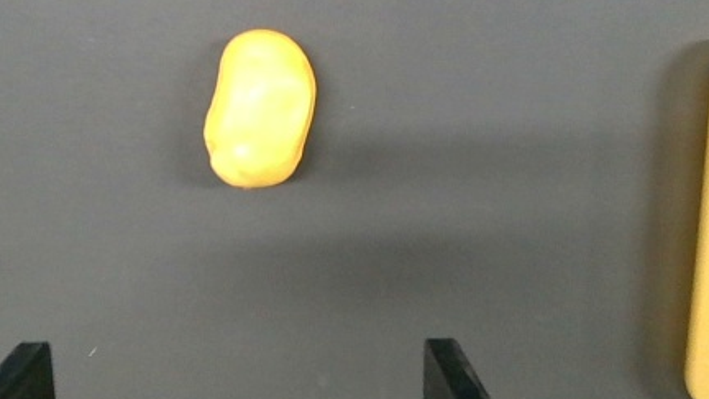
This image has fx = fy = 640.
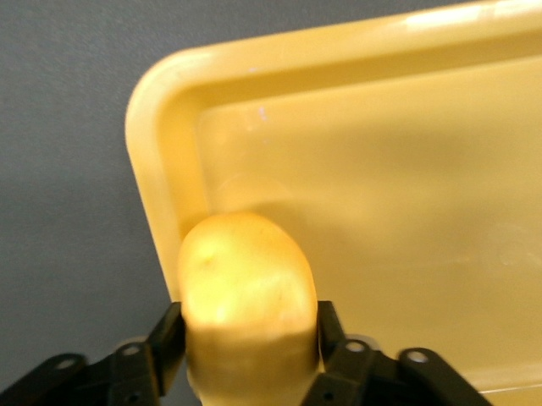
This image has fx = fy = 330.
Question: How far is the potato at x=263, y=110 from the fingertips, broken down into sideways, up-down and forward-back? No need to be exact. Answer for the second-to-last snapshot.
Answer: right 0 mm, then up 62 mm, then forward 202 mm

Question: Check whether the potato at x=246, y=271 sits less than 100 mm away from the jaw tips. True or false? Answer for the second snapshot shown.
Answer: true

